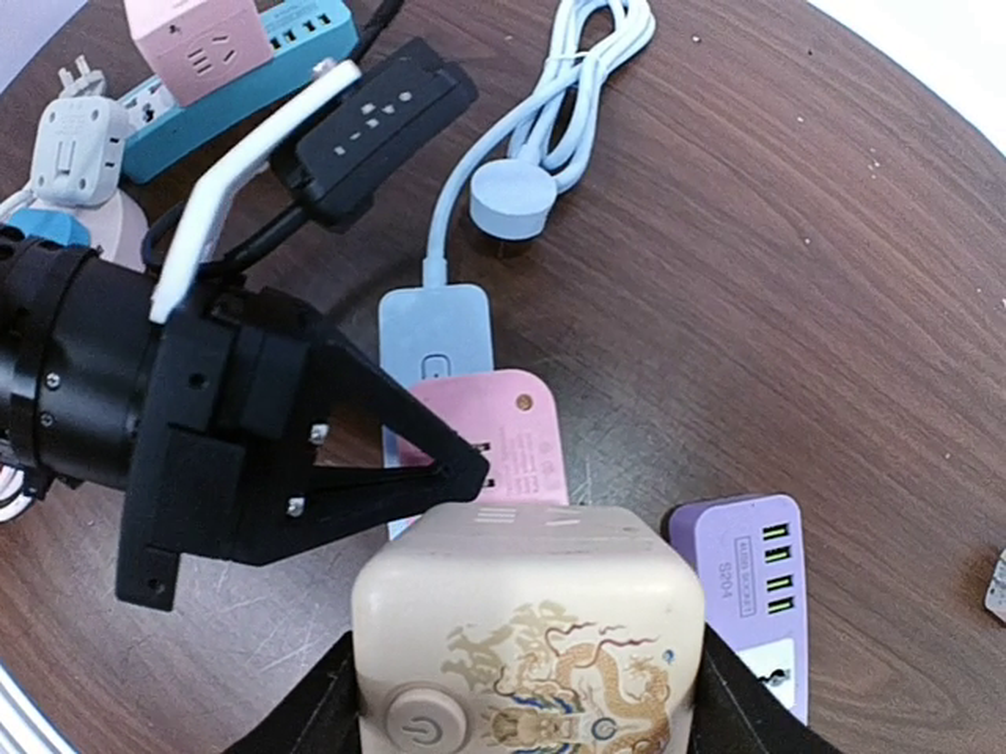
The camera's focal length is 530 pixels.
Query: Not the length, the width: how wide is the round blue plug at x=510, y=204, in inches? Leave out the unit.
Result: 1.4
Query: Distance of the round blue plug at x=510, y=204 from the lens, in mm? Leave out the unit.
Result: 210
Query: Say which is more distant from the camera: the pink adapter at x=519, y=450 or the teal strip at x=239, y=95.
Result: teal strip
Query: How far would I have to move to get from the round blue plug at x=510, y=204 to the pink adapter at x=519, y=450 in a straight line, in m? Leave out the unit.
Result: 0.099
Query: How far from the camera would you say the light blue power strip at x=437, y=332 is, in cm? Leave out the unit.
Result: 20.6
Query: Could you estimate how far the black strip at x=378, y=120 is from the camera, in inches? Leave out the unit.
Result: 4.4
